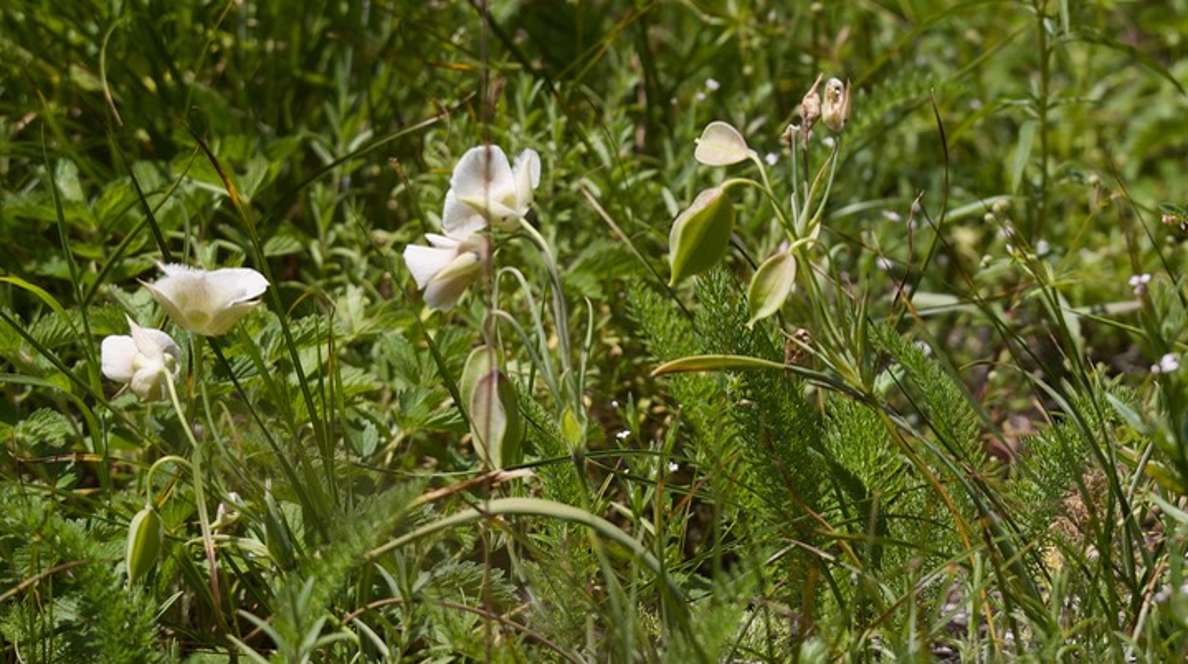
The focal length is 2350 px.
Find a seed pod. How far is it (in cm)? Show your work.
Pixel: (701, 235)
Edges: (673, 284), (724, 187)
Span in the image = sqrt((724 - 673)^2 + (284 - 187)^2) = 110 px
Real span ≈ 2.7 cm
Depth = focal length * real span / span in the image = 2350 * 2.7 / 110 = 57.7 cm
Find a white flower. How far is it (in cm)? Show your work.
Pixel: (207, 296)
Edges: (152, 296), (266, 289)
Span in the image = sqrt((266 - 152)^2 + (296 - 289)^2) = 114 px
Real span ≈ 2.8 cm
Depth = focal length * real span / span in the image = 2350 * 2.8 / 114 = 57.7 cm
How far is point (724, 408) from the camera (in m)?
0.619
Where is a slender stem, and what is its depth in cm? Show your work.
Pixel: (199, 501)
Edges: (172, 382), (225, 630)
Span in the image = sqrt((225 - 172)^2 + (630 - 382)^2) = 254 px
Real span ≈ 6.0 cm
Depth = focal length * real span / span in the image = 2350 * 6.0 / 254 = 55.5 cm
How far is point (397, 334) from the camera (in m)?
0.708
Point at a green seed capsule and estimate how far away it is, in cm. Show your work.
Pixel: (142, 544)
Edges: (131, 583), (151, 506)
Span in the image = sqrt((151 - 131)^2 + (583 - 506)^2) = 80 px
Real span ≈ 1.9 cm
Depth = focal length * real span / span in the image = 2350 * 1.9 / 80 = 55.8 cm
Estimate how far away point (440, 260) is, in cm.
56.8
